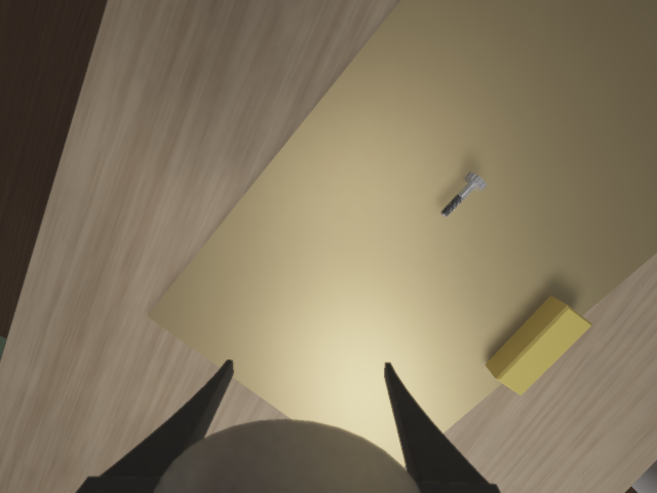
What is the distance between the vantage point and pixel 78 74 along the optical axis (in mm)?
815

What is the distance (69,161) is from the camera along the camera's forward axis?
0.205m

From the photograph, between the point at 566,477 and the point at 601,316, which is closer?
the point at 601,316

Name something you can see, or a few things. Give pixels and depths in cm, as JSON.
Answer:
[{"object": "bolt", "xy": [464, 191], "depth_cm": 19.8}, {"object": "block", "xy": [537, 345], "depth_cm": 21.5}]

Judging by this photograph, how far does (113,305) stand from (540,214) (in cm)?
31.3

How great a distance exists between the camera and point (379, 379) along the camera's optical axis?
0.800 feet

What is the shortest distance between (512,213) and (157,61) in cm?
24.9

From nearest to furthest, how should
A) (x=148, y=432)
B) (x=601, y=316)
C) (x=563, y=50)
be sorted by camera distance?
(x=563, y=50)
(x=601, y=316)
(x=148, y=432)

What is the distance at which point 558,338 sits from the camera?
0.701 feet

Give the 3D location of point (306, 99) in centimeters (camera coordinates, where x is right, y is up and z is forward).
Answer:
(-1.4, 9.3, 19.6)

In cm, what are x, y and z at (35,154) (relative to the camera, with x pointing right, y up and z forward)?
(-82.0, 25.7, 86.5)

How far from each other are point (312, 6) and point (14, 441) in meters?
0.406

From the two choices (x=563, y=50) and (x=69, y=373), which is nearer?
(x=563, y=50)

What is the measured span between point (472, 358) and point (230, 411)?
0.199 metres

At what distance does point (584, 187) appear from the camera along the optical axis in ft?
0.680

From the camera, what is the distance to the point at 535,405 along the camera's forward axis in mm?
252

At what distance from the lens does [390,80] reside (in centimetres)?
19.1

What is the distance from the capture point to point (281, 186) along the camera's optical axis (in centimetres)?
20.7
